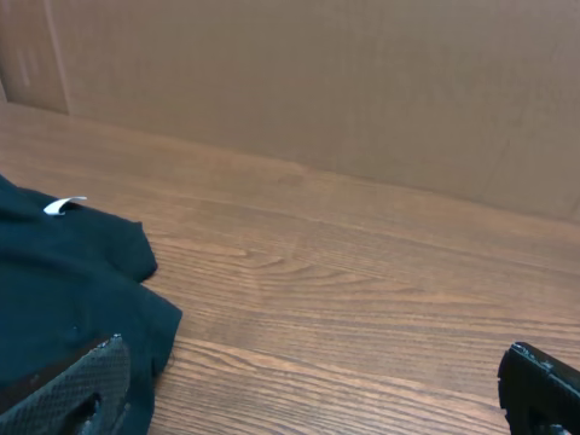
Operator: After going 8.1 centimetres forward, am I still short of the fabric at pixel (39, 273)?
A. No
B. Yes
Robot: B. Yes
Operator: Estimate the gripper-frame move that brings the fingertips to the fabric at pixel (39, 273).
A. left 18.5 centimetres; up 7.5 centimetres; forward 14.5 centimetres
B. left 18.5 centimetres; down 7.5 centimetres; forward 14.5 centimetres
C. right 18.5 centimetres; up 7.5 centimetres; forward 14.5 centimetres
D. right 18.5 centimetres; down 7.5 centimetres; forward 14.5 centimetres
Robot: B. left 18.5 centimetres; down 7.5 centimetres; forward 14.5 centimetres
